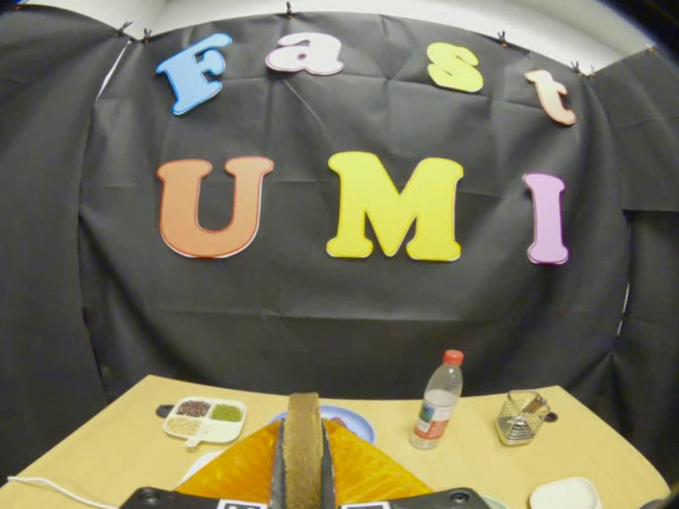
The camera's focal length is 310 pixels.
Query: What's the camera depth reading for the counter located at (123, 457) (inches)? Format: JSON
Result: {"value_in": 11.8}
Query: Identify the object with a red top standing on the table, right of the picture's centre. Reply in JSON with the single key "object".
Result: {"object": "bottle"}
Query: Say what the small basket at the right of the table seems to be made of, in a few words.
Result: Metal wire
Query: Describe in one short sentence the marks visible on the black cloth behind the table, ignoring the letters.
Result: The black cloth has creases and fold lines running across it.
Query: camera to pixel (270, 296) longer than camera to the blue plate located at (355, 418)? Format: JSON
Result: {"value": true}
